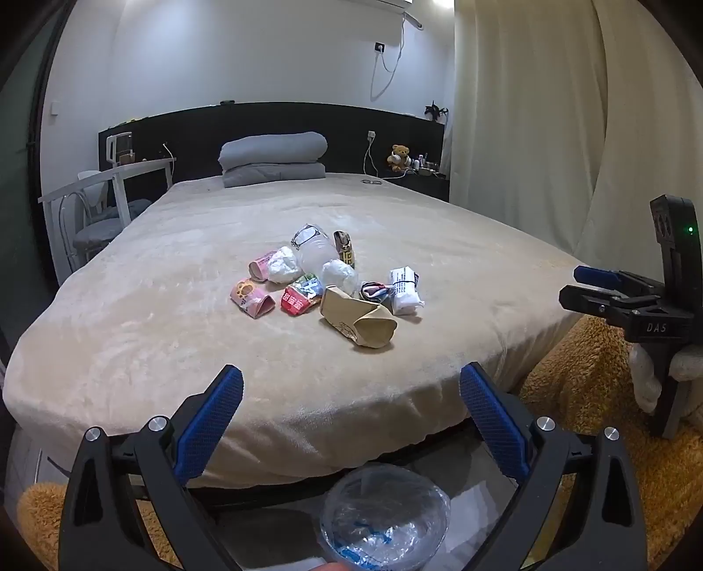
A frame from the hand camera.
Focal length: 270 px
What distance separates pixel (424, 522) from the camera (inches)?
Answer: 17in
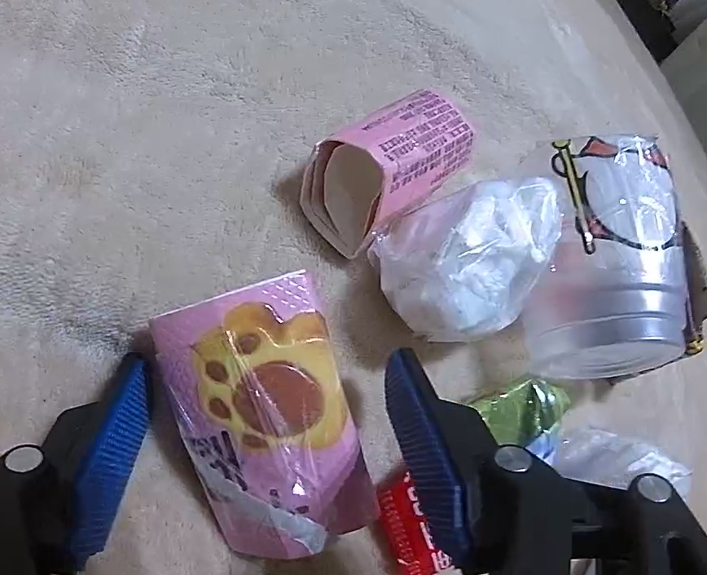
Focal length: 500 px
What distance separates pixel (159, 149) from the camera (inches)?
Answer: 5in
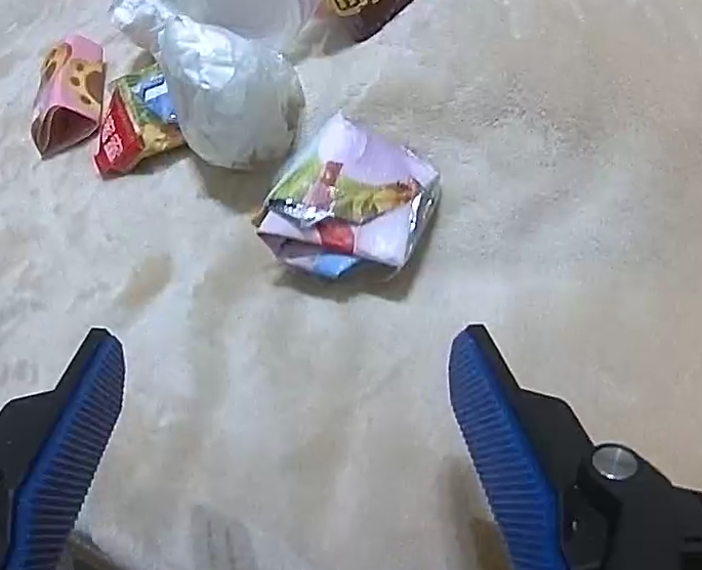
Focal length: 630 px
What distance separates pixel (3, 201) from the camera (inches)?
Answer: 11in
